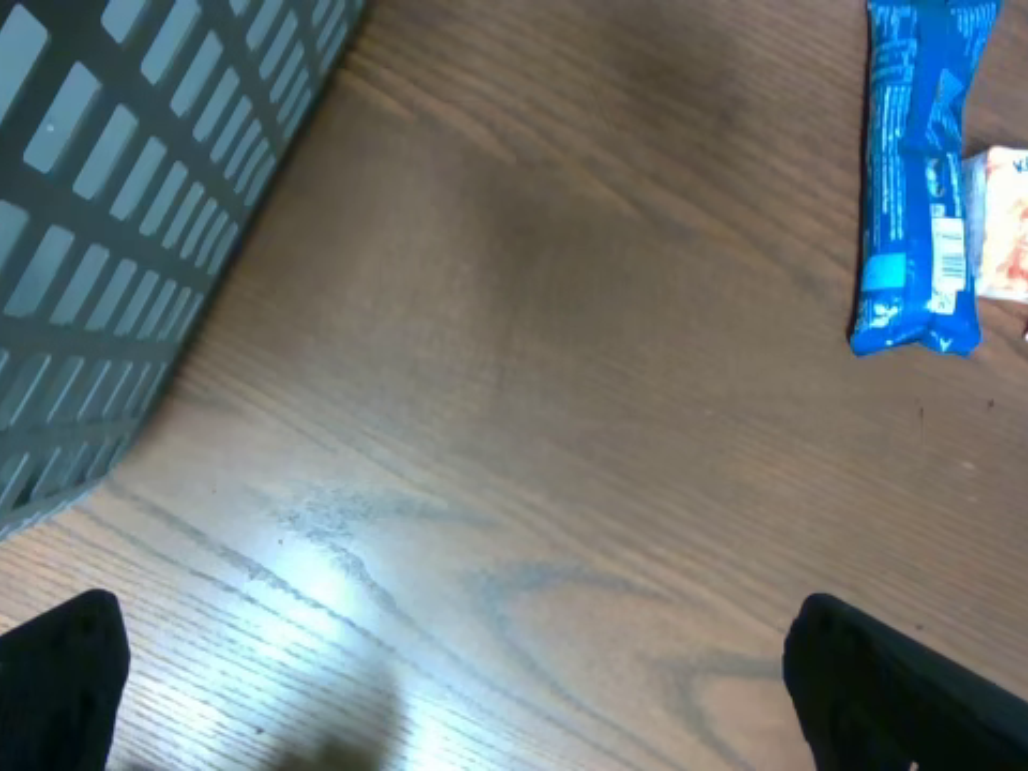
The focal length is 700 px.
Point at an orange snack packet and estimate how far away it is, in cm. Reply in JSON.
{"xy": [1026, 185], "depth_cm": 35.2}
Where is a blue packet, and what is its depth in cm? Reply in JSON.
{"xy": [930, 33], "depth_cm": 35.8}
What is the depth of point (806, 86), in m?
0.382
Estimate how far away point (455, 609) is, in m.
0.362
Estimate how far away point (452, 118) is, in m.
0.373
